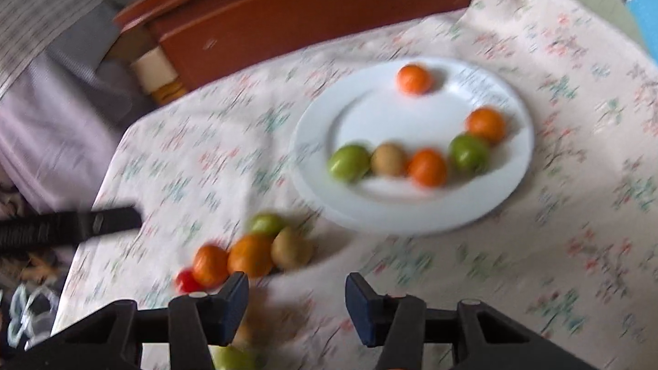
(1) Does the green fruit located at (349, 163) measure wider than 5 centimeters across? Answer in JSON.
Solution: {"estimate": false}
(2) Which has the lower depth value, the white plate or the green fruit located at (349, 163)? Answer in JSON.
Solution: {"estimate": "green fruit"}
